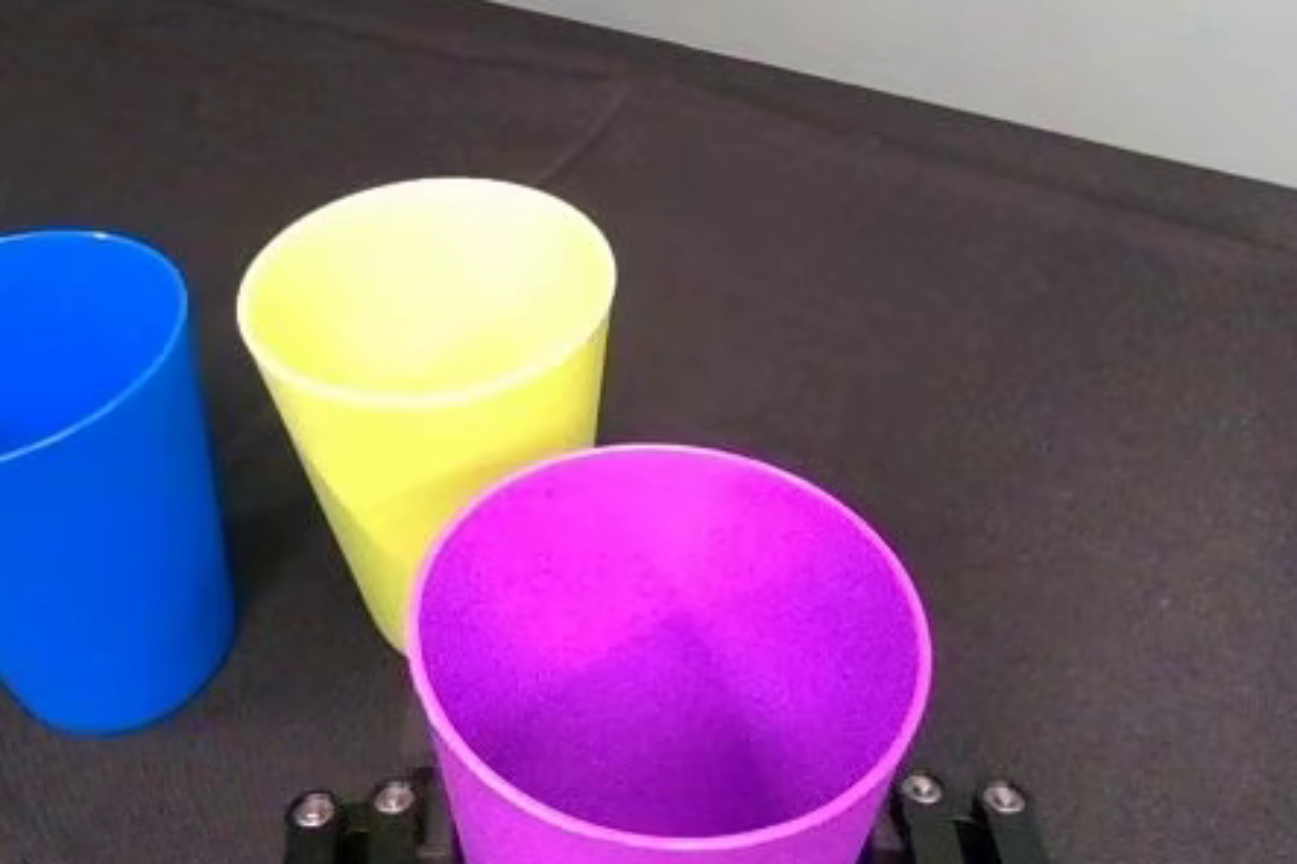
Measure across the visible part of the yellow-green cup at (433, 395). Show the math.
Real size ≈ 5.7 cm
Edges: (300, 457), (611, 314)
Apparent size = √((611 − 300)² + (457 − 314)²) = 342 px
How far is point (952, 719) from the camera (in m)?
0.218
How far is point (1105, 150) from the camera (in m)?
0.372
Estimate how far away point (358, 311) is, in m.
0.222
